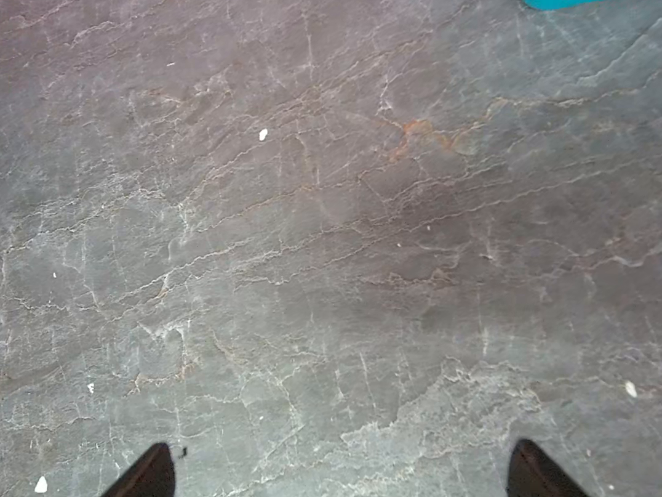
Input: Taking pixel (634, 456) as the reference, how far behind it is the bare table located at (328, 192) in depth? Answer in millimeters. No need to be exact. Digits only.
Output: 64
Input: Pick the farther one: pixel (185, 324) or pixel (634, 210).
Output: pixel (185, 324)
Input: camera to pixel (522, 70) distance pls
Answer in millimeters. No need to be exact. Digits only.
Output: 228
Input: distance camera pixel (309, 367)
Answer in millimeters. No need to be exact. Digits only.
Output: 228
Input: From this vantage point, how far off is pixel (383, 392)? Answer in millimeters. No need to be exact. Digits only.
Output: 215
Input: Estimate depth: pixel (640, 203). Answer in millimeters. No need to be exact. Digits only.
Output: 200
Input: What is the direct line distance between the bare table located at (328, 192) and pixel (634, 210)? Answer in millimeters. No need to be exact. Digits only.
Output: 157
